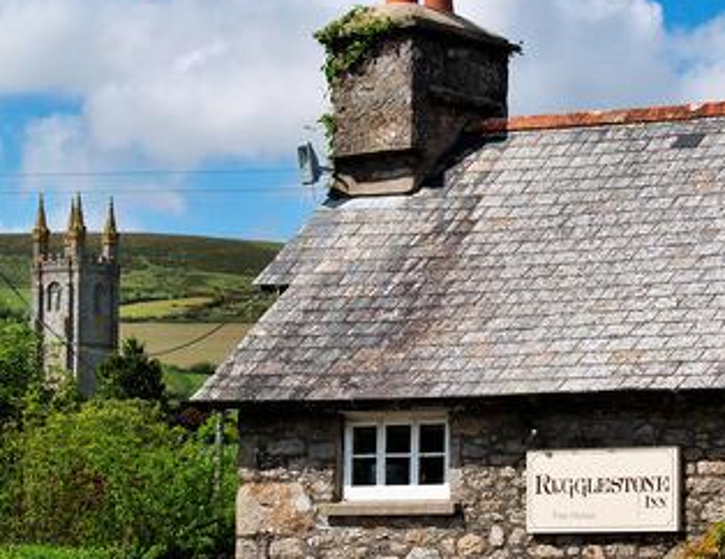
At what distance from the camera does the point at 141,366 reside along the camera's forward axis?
5036 centimetres

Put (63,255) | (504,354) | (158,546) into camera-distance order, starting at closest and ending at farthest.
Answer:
(504,354) → (158,546) → (63,255)

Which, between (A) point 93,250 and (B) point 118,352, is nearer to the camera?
(B) point 118,352

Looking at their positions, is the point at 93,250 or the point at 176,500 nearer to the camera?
the point at 176,500

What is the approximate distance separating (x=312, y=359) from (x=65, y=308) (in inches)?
2001

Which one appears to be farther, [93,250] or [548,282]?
[93,250]

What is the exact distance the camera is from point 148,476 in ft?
111

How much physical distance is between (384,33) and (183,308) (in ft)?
117

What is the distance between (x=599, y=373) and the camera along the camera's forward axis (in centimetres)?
1538

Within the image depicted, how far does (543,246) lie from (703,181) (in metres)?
1.36

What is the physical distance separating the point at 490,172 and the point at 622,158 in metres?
1.14

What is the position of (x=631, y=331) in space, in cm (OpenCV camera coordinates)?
(197, 38, 1573)

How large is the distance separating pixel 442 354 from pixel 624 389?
1731 mm

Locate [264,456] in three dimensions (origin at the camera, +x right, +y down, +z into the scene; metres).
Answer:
(-0.76, 1.37, 16.75)

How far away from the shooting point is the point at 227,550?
3211 centimetres

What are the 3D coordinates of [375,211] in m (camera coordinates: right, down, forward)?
(0.11, -0.57, 18.07)

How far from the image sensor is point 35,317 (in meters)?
60.9

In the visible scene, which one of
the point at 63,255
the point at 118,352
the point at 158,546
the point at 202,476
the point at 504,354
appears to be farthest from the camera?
the point at 63,255

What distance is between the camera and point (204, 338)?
5076 cm

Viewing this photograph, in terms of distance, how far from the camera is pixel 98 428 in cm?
3594

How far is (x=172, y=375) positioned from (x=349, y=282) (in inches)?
1491

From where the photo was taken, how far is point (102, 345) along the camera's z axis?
6198 centimetres

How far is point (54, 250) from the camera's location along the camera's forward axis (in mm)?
74899
